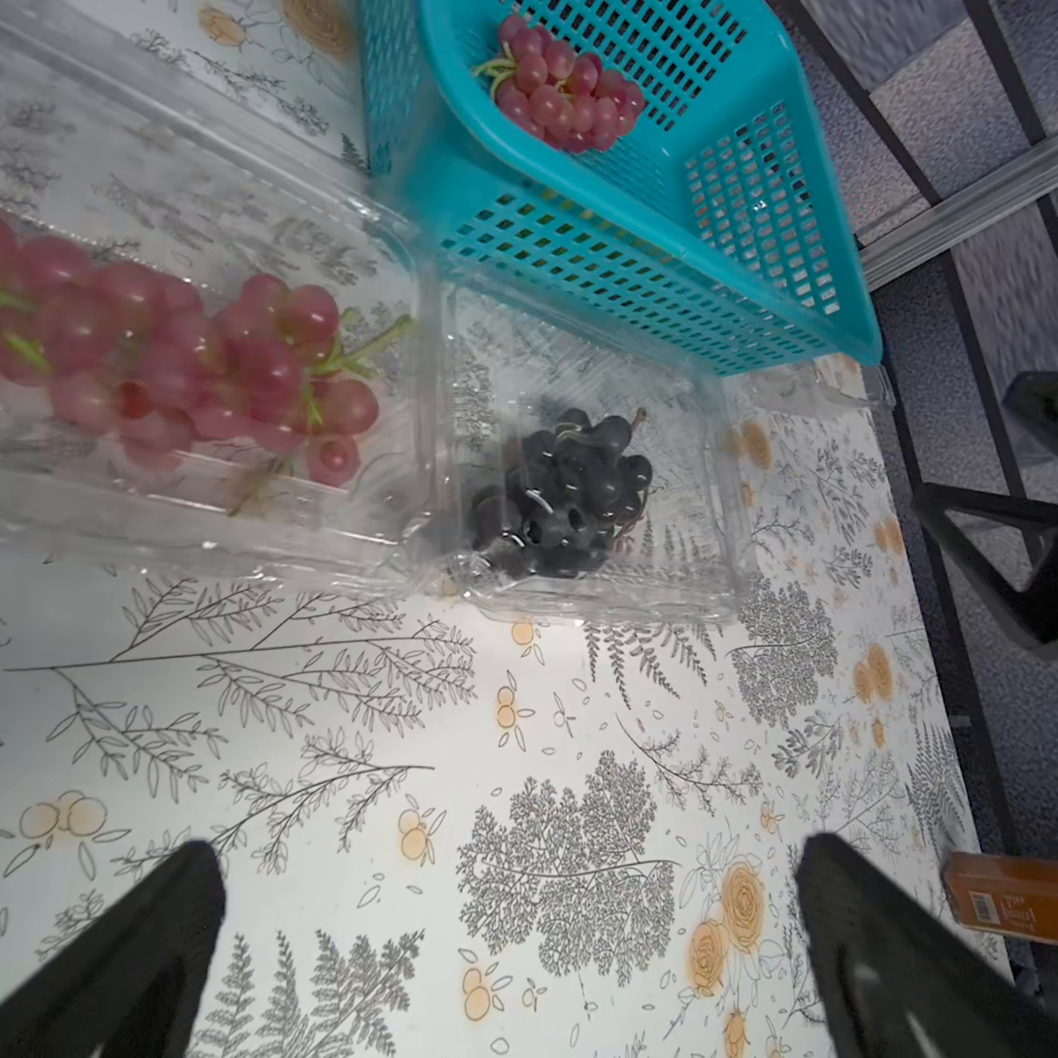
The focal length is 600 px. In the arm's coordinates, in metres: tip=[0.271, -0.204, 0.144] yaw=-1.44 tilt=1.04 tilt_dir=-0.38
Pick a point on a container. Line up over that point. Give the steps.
Container: pixel (26, 115)
Spot straight below the gripper: (245, 824)
Error right in the picture: about -0.105 m
Error up in the picture: about 0.208 m
Picture right, in the arm's axes = (cos(yaw), sin(yaw)) = (cos(-1.44), sin(-1.44)) = (0.130, -0.991)
Picture up, in the arm's axes = (-sin(yaw), cos(yaw)) = (0.991, 0.130)
Move = error right * picture right + error up * picture up = -0.105 * (0.130, -0.991) + 0.208 * (0.991, 0.130) = (0.192, 0.131) m
Target = tip + move = (0.271, -0.204) + (0.192, 0.131) = (0.463, -0.073) m
Distance to move = sqrt(0.192^2 + 0.131^2) = 0.232 m
Already lined up (within 0.02 m)? 0.232 >= 0.02, so no
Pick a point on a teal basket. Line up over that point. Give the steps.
Teal basket: pixel (631, 214)
Spot straight below the gripper: (245, 824)
Error right in the picture: about 0.078 m
Error up in the picture: about 0.199 m
Picture right, in the arm's axes = (cos(yaw), sin(yaw)) = (cos(-1.44), sin(-1.44)) = (0.130, -0.991)
Picture up, in the arm's axes = (-sin(yaw), cos(yaw)) = (0.991, 0.130)
Move = error right * picture right + error up * picture up = 0.078 * (0.130, -0.991) + 0.199 * (0.991, 0.130) = (0.207, -0.051) m
Target = tip + move = (0.271, -0.204) + (0.207, -0.051) = (0.478, -0.255) m
Distance to move = sqrt(0.207^2 + (-0.051)^2) = 0.213 m
Already lined up (within 0.02 m)? 0.213 >= 0.02, so no
